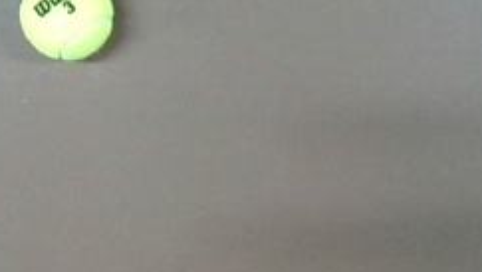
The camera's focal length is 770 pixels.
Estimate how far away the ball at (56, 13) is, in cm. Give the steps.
Physical size ≈ 7.1 cm
Edge pixels: (18, 13), (116, 13)
Apparent size = 116 − 18 = 98 px
Depth = focal length × physical size / apparent size = 770 × 7.1 / 98 = 55.8 cm
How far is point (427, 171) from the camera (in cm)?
62.6
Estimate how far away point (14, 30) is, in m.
0.612
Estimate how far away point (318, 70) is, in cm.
61.4
